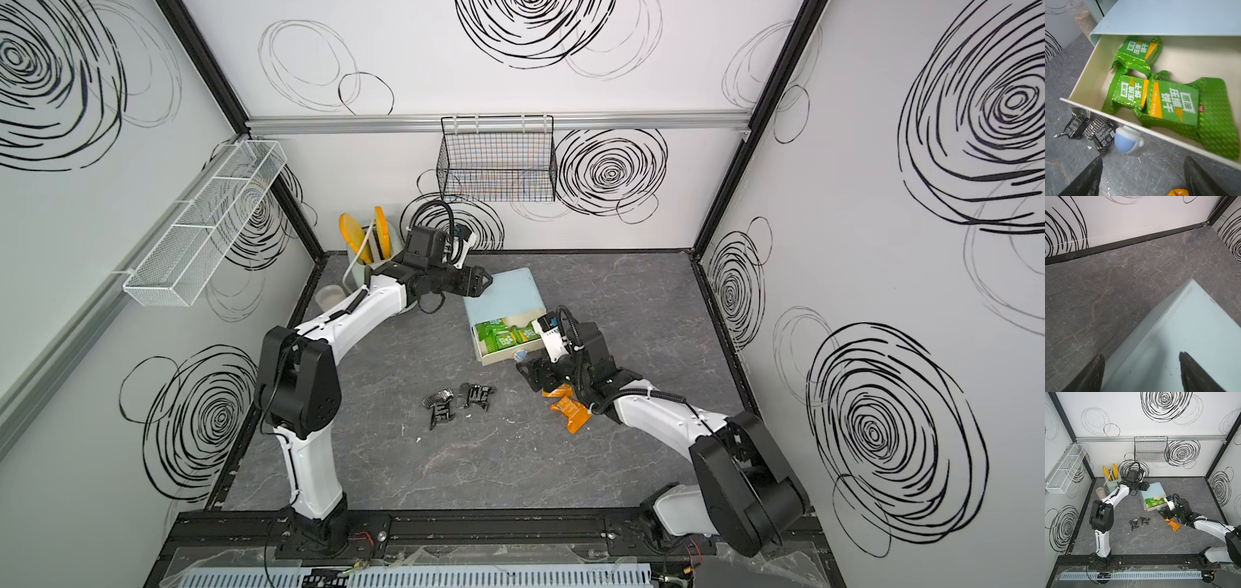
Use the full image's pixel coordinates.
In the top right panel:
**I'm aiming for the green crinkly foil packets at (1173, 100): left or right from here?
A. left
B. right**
B

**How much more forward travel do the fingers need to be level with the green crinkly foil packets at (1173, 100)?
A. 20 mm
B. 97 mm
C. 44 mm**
A

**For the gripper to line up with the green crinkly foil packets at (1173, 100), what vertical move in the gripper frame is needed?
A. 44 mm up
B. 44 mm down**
A

